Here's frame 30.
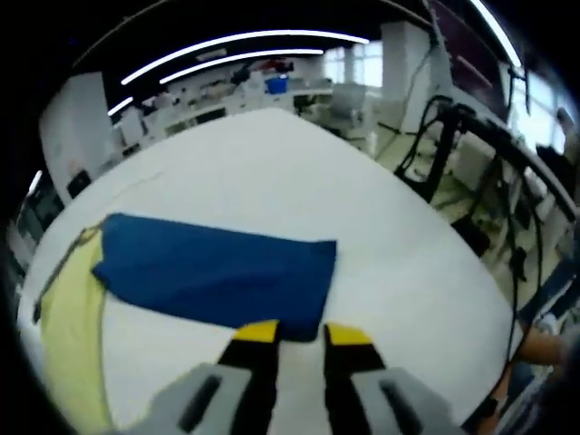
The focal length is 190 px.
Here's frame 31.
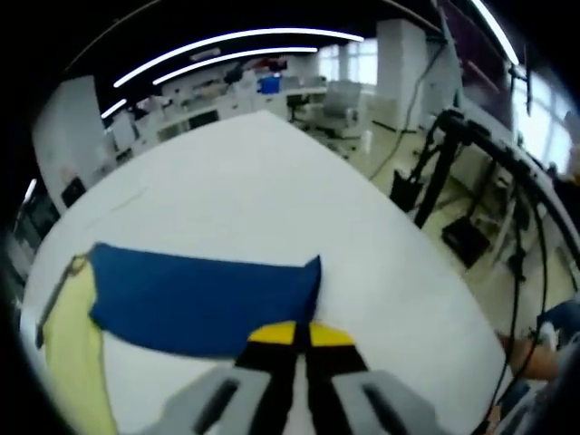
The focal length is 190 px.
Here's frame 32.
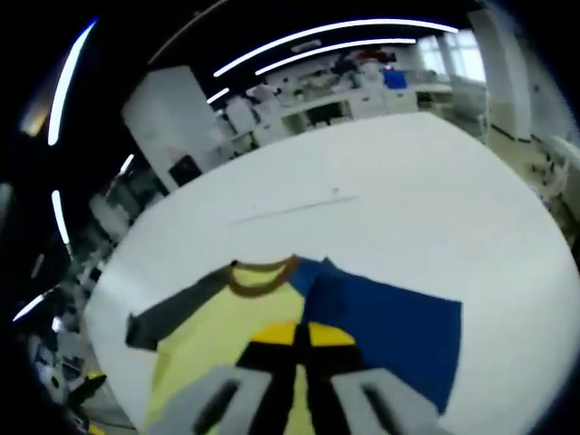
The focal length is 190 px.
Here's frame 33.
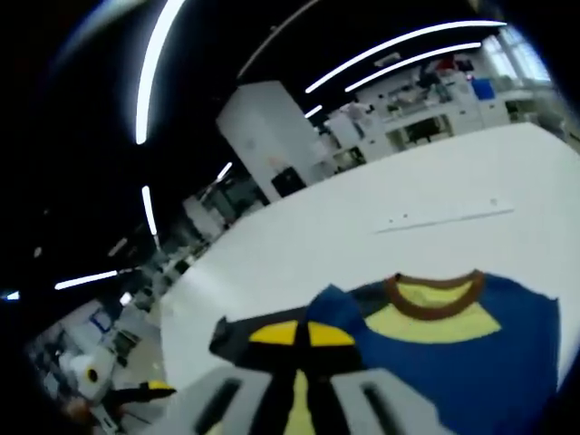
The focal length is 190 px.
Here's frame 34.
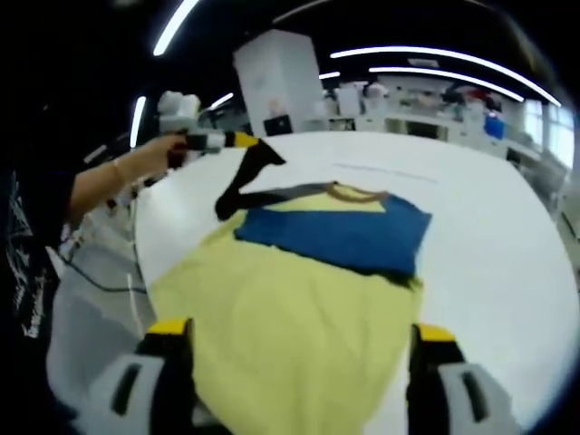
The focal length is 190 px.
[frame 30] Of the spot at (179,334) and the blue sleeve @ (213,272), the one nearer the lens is the spot at (179,334).
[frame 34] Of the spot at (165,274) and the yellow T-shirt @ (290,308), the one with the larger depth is the spot at (165,274).
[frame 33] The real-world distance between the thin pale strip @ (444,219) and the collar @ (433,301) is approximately 17.8 cm.
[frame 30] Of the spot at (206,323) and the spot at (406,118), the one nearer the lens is the spot at (206,323).
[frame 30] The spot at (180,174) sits 31.9 cm from the camera.
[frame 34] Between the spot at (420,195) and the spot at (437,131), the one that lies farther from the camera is the spot at (437,131).
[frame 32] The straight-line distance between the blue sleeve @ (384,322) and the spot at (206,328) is 26.2 cm.
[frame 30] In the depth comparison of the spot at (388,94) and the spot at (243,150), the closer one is the spot at (243,150).
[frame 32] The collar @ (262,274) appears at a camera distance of 29.4 cm.
